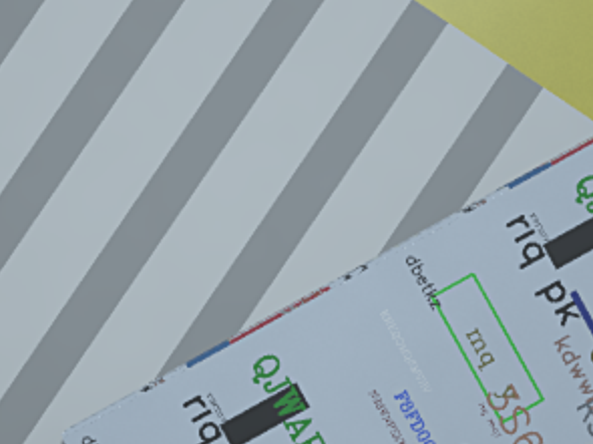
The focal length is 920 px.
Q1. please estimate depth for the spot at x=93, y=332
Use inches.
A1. around 9 in

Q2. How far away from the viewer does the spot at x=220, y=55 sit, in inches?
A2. around 10 in

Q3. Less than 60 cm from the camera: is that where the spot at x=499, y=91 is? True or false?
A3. true

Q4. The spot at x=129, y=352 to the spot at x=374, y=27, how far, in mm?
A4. around 106 mm

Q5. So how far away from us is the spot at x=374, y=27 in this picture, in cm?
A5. around 25 cm

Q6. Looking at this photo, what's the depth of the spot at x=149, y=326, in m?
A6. around 0.23 m

